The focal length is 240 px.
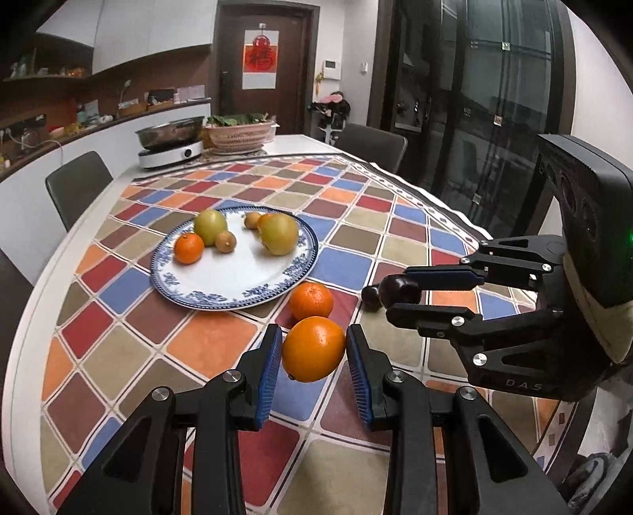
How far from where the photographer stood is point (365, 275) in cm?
28.5

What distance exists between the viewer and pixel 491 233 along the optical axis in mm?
1111

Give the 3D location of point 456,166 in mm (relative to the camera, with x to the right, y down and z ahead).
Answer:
(884, -640, 1223)

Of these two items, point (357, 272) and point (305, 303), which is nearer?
point (305, 303)

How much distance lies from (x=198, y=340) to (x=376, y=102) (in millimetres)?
2088

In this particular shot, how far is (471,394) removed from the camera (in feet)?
0.21

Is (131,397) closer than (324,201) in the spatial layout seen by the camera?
Yes

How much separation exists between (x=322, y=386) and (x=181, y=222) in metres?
0.34

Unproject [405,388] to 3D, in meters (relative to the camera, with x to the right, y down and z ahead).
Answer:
(0.031, 0.041, 0.072)

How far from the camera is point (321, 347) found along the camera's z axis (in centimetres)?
11.4

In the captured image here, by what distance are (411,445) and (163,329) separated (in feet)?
0.76

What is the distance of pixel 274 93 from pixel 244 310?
2.46 metres

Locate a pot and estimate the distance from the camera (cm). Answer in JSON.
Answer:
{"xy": [170, 134], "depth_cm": 58.4}

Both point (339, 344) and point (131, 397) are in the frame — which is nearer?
point (339, 344)

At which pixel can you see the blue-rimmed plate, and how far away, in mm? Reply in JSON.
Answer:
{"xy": [198, 293], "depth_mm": 231}

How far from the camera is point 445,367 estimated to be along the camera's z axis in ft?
0.62

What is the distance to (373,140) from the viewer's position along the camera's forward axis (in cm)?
79.6

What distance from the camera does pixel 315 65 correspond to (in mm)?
1714

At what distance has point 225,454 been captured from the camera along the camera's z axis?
0.05 m
